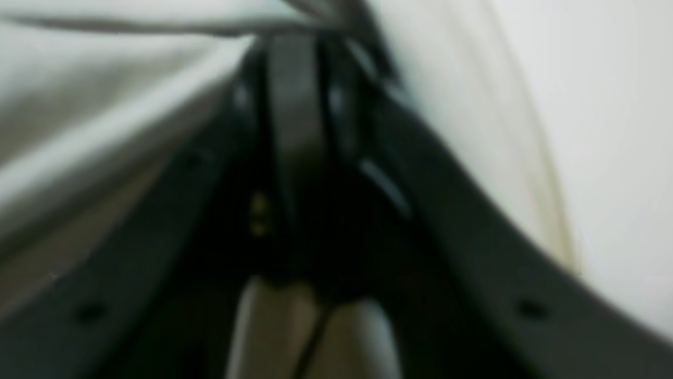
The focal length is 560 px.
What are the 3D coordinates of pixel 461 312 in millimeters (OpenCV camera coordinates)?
(14, 13, 64)

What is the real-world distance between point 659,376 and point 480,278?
0.02m

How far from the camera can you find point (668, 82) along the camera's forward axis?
84 millimetres

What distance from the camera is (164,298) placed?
0.06 m

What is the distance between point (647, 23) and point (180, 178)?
74 millimetres

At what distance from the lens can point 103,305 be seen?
59 mm

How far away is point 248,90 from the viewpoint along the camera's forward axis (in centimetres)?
9.5

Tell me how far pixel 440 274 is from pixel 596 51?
4.6cm

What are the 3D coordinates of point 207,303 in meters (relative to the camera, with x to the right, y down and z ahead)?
(-0.017, 0.015, 0.078)

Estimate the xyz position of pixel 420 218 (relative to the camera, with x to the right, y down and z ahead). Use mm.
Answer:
(11, 3, 74)

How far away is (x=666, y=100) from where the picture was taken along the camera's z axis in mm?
84

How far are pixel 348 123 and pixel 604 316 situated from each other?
1.80 inches

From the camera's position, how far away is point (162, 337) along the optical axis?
0.206 feet

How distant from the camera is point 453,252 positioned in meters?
0.07

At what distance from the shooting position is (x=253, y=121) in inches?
3.64

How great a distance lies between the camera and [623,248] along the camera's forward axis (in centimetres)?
8.4
